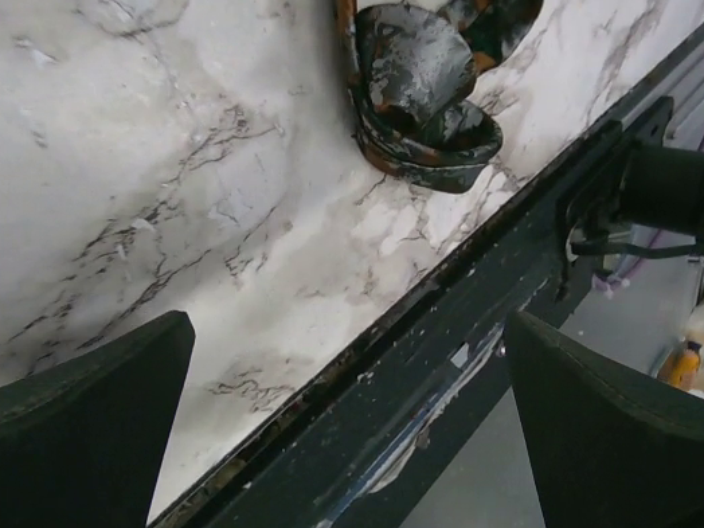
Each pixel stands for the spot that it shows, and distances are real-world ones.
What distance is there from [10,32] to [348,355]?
0.174m

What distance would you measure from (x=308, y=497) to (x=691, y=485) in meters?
0.217

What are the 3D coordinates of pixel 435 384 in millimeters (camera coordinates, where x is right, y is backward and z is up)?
(49, -307, -70)

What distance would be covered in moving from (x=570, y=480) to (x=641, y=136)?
0.393 meters

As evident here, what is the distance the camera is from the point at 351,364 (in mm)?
250

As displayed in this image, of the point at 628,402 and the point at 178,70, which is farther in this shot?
the point at 178,70

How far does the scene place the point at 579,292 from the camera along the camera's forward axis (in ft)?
1.398

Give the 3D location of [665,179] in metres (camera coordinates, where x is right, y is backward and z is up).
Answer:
(0.227, -0.369, 0.061)

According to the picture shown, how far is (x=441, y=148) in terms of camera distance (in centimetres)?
21.7

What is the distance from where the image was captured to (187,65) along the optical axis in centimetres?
15.2

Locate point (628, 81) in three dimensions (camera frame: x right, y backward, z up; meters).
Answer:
(0.209, -0.385, 0.138)

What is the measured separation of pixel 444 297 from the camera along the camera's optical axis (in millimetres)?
290

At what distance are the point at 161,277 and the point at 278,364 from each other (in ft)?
0.218

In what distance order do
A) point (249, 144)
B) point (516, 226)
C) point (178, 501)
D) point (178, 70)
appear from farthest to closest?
point (516, 226), point (178, 501), point (249, 144), point (178, 70)

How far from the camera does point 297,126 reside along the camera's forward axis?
18.5 cm

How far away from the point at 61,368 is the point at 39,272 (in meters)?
0.049

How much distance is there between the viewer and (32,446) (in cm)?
8.2

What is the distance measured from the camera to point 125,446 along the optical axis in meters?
0.112

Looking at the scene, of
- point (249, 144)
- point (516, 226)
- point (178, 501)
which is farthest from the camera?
point (516, 226)

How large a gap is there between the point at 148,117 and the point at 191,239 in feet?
0.130

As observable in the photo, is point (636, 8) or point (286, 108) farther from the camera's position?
point (636, 8)

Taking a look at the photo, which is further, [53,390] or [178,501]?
[178,501]

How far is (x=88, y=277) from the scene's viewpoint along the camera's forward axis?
0.150 metres
